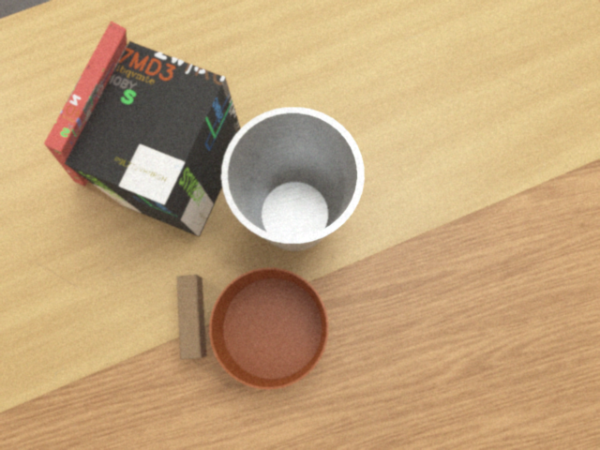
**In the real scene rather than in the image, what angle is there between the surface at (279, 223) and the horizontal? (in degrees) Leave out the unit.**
0

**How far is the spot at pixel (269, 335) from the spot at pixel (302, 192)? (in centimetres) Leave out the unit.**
10.5

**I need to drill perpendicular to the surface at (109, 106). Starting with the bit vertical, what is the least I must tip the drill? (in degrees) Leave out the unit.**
0

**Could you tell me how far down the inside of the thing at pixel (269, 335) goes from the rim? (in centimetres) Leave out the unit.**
3.9

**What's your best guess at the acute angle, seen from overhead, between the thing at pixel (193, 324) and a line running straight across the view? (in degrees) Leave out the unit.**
84

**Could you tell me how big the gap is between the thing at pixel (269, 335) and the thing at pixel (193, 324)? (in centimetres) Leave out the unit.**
1.1

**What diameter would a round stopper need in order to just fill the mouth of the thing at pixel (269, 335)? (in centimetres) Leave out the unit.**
7.2

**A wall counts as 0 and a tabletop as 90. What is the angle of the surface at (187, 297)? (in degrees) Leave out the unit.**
90

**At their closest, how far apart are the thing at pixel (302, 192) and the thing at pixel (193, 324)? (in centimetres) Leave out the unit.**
5.1

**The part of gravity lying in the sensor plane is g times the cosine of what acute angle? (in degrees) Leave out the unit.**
78

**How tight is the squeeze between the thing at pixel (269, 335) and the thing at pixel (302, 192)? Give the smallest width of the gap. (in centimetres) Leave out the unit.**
1.4

